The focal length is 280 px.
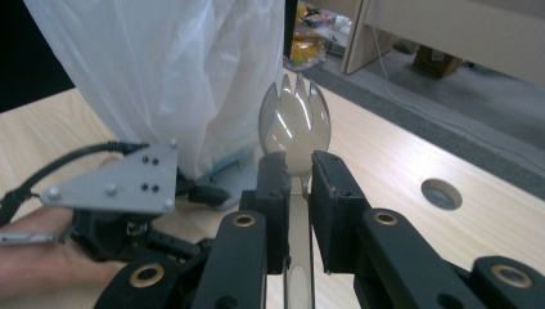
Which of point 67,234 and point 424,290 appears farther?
point 67,234

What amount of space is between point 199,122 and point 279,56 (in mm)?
94

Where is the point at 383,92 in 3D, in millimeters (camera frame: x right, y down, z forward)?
(643, -358, 1604)

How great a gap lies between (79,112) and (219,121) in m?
0.299

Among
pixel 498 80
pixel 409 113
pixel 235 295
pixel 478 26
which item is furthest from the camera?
pixel 498 80

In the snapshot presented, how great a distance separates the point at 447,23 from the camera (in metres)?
1.261

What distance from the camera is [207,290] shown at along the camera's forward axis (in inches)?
1.89

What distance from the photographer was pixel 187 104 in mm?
213

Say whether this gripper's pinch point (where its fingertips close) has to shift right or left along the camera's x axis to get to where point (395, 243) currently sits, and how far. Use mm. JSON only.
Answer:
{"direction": "right", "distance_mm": 18}

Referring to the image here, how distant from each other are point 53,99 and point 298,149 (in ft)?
1.663

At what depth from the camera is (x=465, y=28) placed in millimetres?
1227

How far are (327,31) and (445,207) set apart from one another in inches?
74.05

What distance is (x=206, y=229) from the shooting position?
0.306 meters

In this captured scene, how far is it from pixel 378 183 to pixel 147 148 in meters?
0.281

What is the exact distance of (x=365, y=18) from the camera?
59.30 inches

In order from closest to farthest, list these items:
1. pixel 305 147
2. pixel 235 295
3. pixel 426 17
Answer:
pixel 235 295 → pixel 305 147 → pixel 426 17

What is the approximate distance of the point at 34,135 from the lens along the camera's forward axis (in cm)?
39.3

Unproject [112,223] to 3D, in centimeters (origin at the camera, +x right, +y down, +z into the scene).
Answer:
(-11.3, 4.9, 19.6)

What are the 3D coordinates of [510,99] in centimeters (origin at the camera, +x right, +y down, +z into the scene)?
(139.8, -31.8, 162.2)

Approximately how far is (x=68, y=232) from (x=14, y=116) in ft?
1.144

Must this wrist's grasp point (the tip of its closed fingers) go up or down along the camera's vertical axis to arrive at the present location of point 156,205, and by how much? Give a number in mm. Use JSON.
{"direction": "down", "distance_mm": 27}

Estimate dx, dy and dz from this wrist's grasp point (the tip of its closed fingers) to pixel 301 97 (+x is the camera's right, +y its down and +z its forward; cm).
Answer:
(0.6, -3.4, 2.5)

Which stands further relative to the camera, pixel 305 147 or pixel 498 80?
pixel 498 80

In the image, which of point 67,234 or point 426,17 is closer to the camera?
point 67,234

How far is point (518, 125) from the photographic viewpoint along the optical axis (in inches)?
57.39

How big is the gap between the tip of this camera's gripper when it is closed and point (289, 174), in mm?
7

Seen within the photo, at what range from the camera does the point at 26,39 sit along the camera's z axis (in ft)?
2.850
